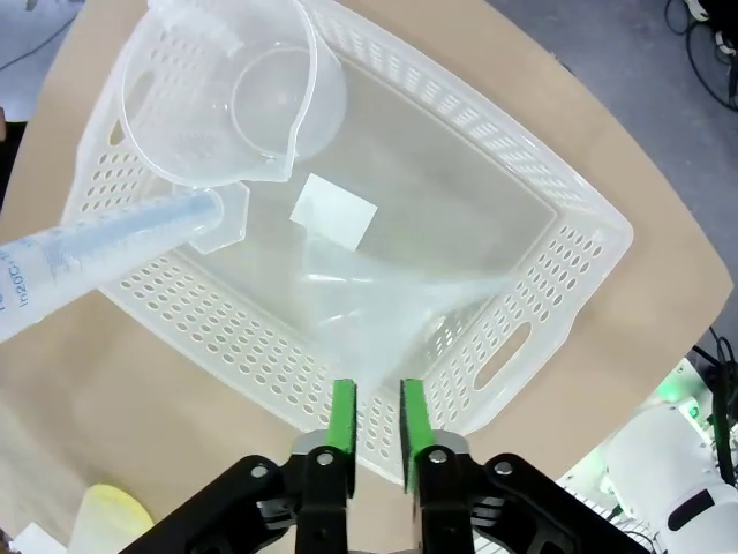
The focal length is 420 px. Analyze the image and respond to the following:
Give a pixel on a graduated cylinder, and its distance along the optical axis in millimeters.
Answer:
(105, 257), 158 millimeters

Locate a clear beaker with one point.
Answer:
[232,98]

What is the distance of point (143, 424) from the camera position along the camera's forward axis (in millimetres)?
362

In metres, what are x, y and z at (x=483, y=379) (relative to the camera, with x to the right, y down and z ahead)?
(0.071, 0.060, 0.258)

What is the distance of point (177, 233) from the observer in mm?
225

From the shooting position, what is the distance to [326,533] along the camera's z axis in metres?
0.07

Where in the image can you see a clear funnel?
(385,308)

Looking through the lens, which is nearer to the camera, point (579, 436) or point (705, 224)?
point (579, 436)

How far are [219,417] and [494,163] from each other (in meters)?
0.30

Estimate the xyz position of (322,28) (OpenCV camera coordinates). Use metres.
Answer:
(-0.029, -0.148, 0.209)

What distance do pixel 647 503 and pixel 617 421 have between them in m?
0.18

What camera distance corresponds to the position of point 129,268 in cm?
18.5

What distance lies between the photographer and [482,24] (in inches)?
8.90

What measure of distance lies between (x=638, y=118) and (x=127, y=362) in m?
1.28

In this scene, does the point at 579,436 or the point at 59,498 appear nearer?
the point at 579,436

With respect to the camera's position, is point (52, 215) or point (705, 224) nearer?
point (52, 215)

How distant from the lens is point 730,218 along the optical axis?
3.302 feet

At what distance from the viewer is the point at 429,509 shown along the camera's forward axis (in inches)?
3.10

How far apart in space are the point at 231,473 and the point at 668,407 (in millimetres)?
536

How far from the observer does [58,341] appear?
34.1 centimetres
